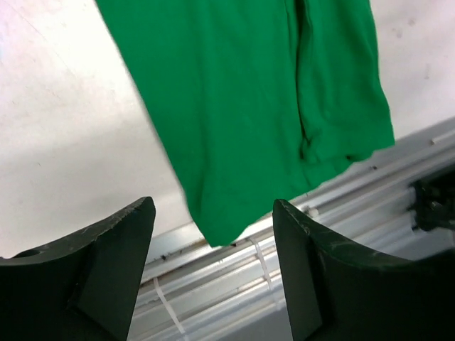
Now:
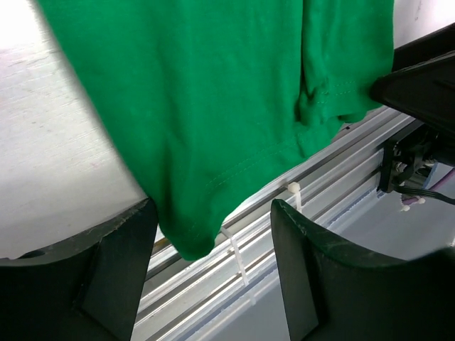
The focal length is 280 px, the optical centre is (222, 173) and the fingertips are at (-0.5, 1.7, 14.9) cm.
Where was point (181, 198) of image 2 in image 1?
[207, 203]
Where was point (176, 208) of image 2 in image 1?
[203, 209]
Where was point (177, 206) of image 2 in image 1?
[204, 208]
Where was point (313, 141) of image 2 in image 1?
[318, 174]
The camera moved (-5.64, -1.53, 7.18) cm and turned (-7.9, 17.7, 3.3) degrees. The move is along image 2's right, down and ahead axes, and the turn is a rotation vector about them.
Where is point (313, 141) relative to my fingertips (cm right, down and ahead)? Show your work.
Same point in image 1: (318, 174)
Lens distortion: small
Corrected for the turn = (318, 174) rotated by (7.9, -17.7, -3.3) degrees = (227, 133)
Shift in x = 227 - 313 = -86 px
Pixels from centre = 227 - 222 = 5 px
Depth = (focal length * move right - pixels from centre * move ahead) / shift = (280 * (-5.64) - 5 * 7.18) / (-86) = (-1579.2 - 35.9) / (-86) = -1615.1 / (-86) = 18.8 cm
Right of the camera = (x - centre x) * depth / focal length = (313 - 222) * 18.8 / 280 = 6.1 cm
Down from the camera = (y - centre y) * depth / focal length = (141 - 173) * 18.8 / 280 = -2.1 cm
Offset = (right, down, depth) - fingertips = (6.1, -2.1, 18.8) - (-0.5, 1.7, 14.9) = (6.6, -3.8, 3.9) cm
Would closing now pinch that exact spot? no
